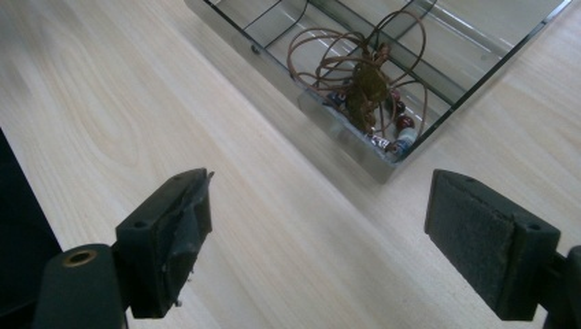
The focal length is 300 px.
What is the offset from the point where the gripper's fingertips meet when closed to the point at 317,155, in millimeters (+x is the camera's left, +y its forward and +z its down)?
(-7, 61, -12)

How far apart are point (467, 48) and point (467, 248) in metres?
0.152

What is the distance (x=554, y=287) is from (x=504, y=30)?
180 millimetres

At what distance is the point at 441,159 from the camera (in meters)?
0.163

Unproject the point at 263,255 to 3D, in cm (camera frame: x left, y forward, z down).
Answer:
(1.4, 15.9, 4.9)

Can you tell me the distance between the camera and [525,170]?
0.156 metres

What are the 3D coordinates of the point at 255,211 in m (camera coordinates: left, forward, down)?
(0.019, 0.168, 0.027)

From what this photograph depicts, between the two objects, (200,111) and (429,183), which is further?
(200,111)

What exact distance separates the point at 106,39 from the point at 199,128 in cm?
11.7

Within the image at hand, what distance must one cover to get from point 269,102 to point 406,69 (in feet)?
0.284

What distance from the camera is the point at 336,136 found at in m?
0.152

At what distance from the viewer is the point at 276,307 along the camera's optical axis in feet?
0.493

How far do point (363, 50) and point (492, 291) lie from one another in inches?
5.29

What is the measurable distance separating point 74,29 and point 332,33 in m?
0.204

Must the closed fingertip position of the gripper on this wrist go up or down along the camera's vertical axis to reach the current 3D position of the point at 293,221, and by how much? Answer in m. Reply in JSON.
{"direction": "down", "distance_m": 0.025}

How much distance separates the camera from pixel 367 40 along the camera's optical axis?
0.162 metres

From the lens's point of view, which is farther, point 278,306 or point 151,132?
point 151,132

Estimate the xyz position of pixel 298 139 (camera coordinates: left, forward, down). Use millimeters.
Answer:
(-5, 178, -15)

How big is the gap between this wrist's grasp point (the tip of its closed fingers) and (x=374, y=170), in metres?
0.046

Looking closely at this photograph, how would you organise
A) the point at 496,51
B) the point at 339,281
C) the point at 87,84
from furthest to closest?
the point at 87,84 → the point at 496,51 → the point at 339,281

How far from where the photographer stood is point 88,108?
0.208 meters

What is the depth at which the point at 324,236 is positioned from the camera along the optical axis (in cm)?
15.8

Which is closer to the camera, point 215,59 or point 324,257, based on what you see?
point 324,257

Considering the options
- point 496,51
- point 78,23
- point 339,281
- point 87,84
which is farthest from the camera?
point 78,23

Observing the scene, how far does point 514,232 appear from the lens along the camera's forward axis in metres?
0.064

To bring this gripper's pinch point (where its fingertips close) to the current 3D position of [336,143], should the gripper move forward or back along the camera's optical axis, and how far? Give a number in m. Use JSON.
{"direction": "forward", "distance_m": 0.050}

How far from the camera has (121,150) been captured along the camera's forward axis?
0.193 meters
